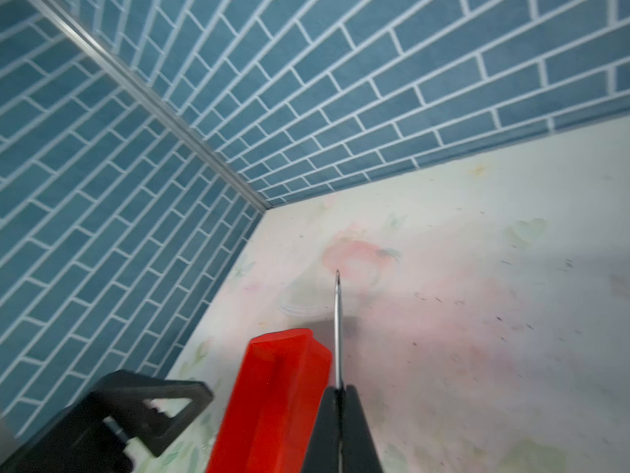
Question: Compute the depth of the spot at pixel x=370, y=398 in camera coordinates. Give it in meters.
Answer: The spot at pixel x=370, y=398 sits about 0.308 m away.

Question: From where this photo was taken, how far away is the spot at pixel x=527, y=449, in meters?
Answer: Depth: 0.197 m.

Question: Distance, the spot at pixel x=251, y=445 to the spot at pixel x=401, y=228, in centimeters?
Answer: Just about 38.0 cm.

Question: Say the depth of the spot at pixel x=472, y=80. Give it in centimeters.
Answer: The depth is 36.9 cm.

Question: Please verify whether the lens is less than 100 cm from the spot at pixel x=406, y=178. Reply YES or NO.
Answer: YES

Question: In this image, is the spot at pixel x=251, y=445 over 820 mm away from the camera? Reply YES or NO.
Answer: NO

